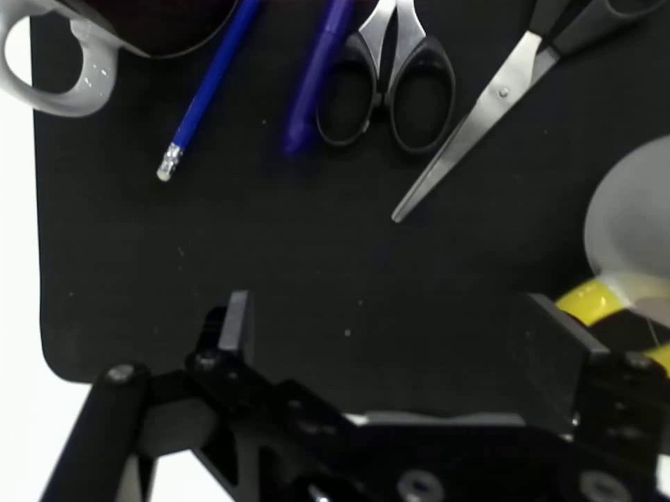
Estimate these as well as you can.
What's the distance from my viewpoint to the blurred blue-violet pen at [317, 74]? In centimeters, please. 21.6 cm
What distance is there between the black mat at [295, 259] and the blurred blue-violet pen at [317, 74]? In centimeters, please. 8.6 cm
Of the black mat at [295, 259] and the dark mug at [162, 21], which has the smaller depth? the dark mug
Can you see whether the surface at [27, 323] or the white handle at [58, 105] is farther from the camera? the surface at [27, 323]
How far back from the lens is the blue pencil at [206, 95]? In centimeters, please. 21.9 cm
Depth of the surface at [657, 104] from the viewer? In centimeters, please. 20.9 cm
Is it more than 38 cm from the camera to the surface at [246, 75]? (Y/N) N
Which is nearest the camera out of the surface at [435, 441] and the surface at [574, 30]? the surface at [435, 441]
